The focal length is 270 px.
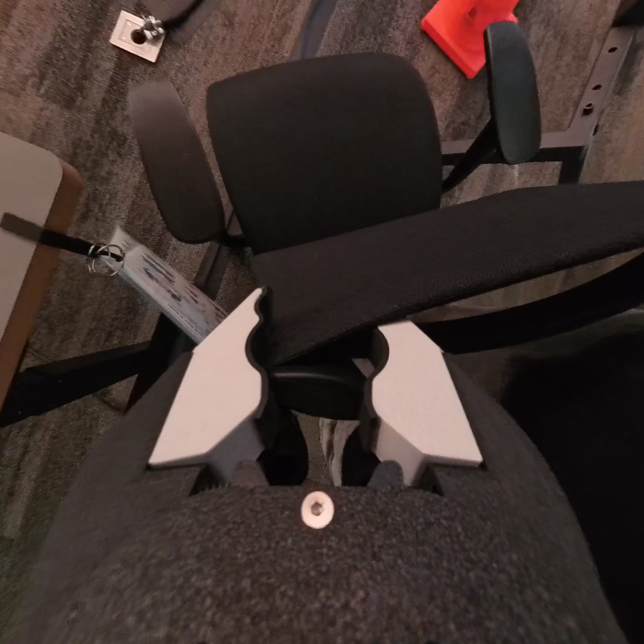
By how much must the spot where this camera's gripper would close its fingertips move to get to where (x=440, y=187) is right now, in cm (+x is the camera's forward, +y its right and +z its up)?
(49.1, 28.3, 30.7)

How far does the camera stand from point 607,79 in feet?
2.150

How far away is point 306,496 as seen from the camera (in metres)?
0.052

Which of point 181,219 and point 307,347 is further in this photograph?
point 181,219

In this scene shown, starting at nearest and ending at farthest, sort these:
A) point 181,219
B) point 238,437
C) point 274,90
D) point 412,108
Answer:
point 238,437
point 181,219
point 274,90
point 412,108

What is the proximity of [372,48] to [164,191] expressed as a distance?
1.172 m

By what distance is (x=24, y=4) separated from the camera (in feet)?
2.966

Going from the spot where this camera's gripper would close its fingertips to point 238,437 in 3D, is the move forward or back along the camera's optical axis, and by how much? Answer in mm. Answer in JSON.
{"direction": "back", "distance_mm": 86}

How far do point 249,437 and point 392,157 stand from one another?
0.696m

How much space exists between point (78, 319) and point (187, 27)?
112.1 cm

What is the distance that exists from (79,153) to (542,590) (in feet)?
4.646

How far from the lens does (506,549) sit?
0.045 m

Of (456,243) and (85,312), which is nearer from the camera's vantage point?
(456,243)

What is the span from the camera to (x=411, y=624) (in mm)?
38

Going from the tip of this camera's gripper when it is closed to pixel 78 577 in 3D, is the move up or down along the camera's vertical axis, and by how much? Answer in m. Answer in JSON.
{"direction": "down", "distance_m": 0.057}

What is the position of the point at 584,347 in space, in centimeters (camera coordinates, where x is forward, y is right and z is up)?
(21.4, 20.8, -2.0)

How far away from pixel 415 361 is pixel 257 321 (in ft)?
0.200

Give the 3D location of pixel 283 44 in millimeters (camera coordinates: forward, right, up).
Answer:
(1018, -146, 1045)

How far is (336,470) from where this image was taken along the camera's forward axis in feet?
0.748

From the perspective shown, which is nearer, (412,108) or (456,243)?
(456,243)

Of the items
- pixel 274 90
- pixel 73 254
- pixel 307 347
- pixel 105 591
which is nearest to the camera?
pixel 105 591

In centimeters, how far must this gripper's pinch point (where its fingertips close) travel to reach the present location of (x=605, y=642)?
13.5

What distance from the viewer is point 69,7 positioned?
92.1 cm

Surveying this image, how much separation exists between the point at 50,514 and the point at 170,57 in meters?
1.711

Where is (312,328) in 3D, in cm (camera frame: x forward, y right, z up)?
(11.7, -0.4, -0.3)

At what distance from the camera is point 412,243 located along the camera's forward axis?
0.163 m

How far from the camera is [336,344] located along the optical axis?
12.3cm
